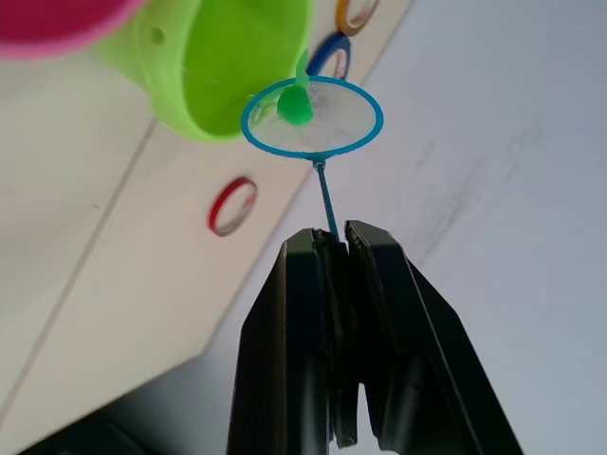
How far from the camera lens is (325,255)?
7.9 cm

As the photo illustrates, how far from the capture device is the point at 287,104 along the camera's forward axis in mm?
211

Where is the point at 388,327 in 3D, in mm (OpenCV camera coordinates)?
(14, 16, 59)

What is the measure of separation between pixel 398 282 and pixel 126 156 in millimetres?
300

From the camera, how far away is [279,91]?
0.700 ft

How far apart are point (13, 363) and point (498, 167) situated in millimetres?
715

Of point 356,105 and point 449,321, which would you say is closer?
point 449,321

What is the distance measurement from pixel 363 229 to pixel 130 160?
288 mm

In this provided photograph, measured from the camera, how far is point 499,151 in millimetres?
636

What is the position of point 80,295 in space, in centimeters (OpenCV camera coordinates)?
(-22.3, 7.1, 37.1)

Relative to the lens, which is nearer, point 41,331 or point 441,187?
point 41,331

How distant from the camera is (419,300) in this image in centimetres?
6.4

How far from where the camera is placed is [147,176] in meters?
0.345

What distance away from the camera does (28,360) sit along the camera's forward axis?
1.214 feet

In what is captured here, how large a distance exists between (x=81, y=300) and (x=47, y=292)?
5.0 cm

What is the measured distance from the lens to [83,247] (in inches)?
13.13

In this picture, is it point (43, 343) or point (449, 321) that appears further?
point (43, 343)

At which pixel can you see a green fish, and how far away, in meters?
[295,106], 0.210 meters
